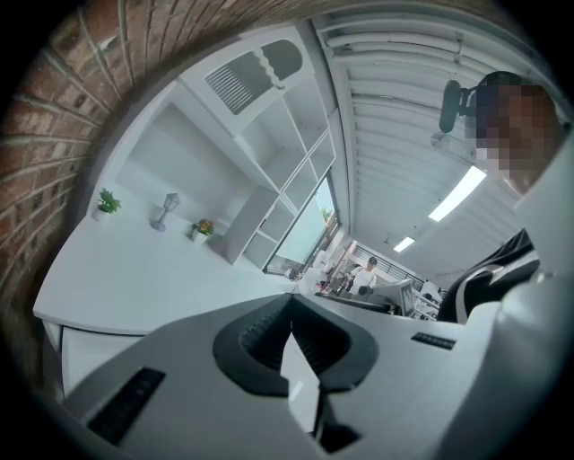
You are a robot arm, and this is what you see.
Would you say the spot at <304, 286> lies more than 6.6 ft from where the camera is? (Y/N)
Y

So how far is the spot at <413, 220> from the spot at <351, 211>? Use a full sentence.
The real-world distance between the spot at <413, 220> and the spot at <351, 211> is approximately 5.1 ft.

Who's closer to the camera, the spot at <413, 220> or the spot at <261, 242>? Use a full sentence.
Of the spot at <413, 220> and the spot at <261, 242>, nearest the camera position is the spot at <261, 242>.

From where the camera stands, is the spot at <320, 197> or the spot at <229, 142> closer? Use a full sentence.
Weighing the spot at <320, 197> against the spot at <229, 142> for camera distance, the nearer is the spot at <229, 142>.

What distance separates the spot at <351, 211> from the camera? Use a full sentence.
The distance between the lens and the spot at <351, 211> is 11.4 ft.

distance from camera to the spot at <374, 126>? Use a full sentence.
The distance from the camera to the spot at <374, 126> is 4.6 ft.

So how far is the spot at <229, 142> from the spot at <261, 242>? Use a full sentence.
The distance of the spot at <229, 142> from the spot at <261, 242> is about 2.4 ft.

